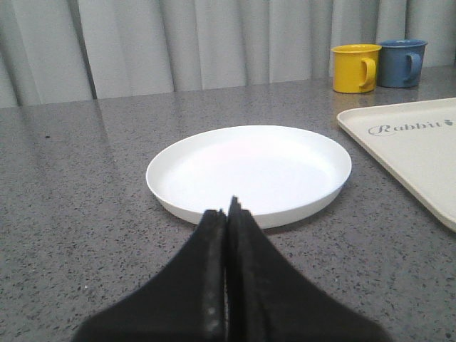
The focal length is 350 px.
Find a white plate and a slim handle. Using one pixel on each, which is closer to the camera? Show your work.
White plate: pixel (286, 172), depth ≈ 34.1 cm
Slim handle: pixel (369, 62), depth ≈ 54.4 cm
Comparison: 34.1 < 54.4
Closer to the camera: white plate
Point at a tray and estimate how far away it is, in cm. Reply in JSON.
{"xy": [410, 137], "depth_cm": 38.9}
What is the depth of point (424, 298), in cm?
19.2
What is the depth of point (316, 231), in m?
0.253
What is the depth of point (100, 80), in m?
0.686
